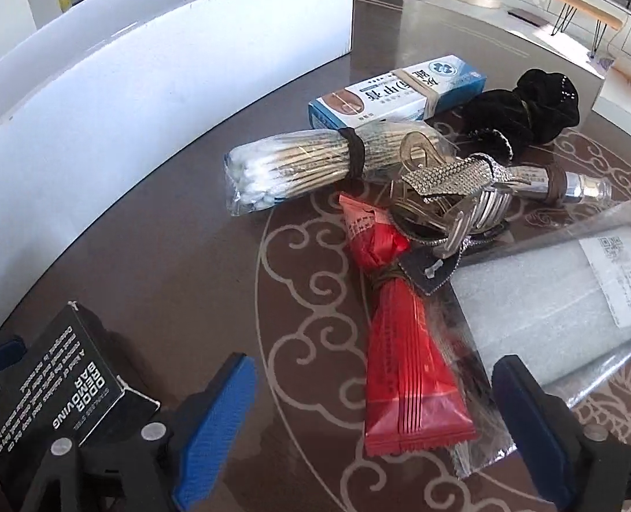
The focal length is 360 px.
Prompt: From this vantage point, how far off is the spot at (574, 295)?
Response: 0.147m

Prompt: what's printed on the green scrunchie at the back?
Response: the scrunchie is black, not green

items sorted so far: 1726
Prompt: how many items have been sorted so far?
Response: 1726 items

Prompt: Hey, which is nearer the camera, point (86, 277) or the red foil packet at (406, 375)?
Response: The red foil packet at (406, 375)

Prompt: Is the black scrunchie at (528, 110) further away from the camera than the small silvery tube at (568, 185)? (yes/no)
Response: Yes

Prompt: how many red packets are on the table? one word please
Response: one

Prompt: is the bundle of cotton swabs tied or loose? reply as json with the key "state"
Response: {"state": "tied"}

